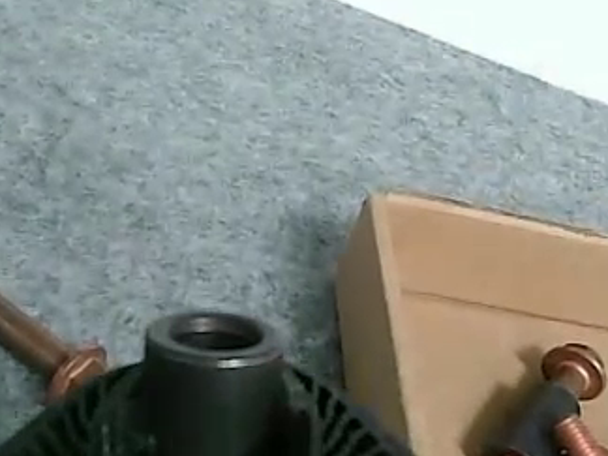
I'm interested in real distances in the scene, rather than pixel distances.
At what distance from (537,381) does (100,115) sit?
182mm

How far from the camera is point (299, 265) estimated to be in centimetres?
29.1

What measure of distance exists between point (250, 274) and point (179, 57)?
124 millimetres

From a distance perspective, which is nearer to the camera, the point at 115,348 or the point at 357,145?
the point at 115,348

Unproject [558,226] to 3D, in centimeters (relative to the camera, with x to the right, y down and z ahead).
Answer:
(8.5, -0.1, 29.0)

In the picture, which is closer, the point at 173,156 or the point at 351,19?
the point at 173,156

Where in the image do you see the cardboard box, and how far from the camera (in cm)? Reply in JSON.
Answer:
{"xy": [383, 319], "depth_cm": 23.2}

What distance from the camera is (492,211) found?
283 mm

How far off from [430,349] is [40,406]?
0.127m

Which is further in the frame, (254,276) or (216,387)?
(254,276)

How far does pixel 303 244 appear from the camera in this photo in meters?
0.299

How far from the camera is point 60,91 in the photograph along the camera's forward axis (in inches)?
12.48

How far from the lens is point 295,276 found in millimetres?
287

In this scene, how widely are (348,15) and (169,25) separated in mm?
104

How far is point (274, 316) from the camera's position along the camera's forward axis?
0.270 m

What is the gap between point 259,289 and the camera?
27.7 cm

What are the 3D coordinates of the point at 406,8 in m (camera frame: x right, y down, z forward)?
(0.053, -0.114, 0.443)

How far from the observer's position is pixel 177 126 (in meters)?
0.325
